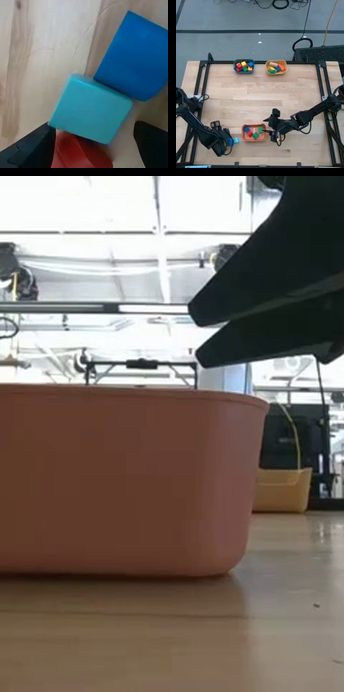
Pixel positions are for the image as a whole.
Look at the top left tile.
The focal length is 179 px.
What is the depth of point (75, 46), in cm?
9.7
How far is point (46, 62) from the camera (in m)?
0.101
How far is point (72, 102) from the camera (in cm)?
8.3
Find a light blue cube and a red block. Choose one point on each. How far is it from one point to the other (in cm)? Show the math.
Light blue cube: pixel (90, 110), depth ≈ 8.4 cm
Red block: pixel (76, 166), depth ≈ 9.2 cm
Difference in the image plane ≈ 3.1 cm
Depth difference = 9.2 - 8.4 = 0.8 cm
Total distance = sqrt(difference in the image plane^2 + depth difference^2) = sqrt(3.1^2 + 0.8^2) = 3.2 cm
